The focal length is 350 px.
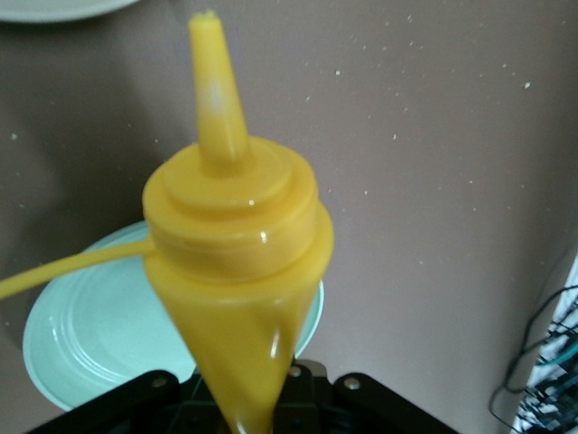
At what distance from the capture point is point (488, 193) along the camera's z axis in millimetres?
337

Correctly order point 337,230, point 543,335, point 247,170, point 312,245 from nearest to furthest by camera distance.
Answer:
point 247,170, point 312,245, point 337,230, point 543,335

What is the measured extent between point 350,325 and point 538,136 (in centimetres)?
25.5

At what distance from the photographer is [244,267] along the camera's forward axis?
142 mm

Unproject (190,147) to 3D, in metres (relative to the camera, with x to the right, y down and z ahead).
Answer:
(-0.057, -0.040, 0.197)

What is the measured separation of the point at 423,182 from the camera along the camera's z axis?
296 mm

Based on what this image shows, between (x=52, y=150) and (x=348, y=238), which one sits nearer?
(x=52, y=150)

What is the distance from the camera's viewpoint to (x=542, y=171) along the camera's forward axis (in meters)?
0.351

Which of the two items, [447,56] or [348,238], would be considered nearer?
[447,56]

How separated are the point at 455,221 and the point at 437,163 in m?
0.079

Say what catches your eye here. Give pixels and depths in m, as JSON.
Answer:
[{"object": "yellow squeeze bottle", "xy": [236, 262], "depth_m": 0.141}, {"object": "mint-green plate", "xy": [90, 334], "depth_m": 0.240}]

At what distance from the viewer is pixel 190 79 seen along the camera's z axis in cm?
18.9

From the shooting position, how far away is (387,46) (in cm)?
22.2

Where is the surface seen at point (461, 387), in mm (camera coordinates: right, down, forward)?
(284, 281, 577)

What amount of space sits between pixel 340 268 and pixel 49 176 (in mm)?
224

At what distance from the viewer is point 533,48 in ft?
0.874

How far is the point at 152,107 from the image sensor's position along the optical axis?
0.188m

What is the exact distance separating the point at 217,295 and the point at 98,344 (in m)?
0.174
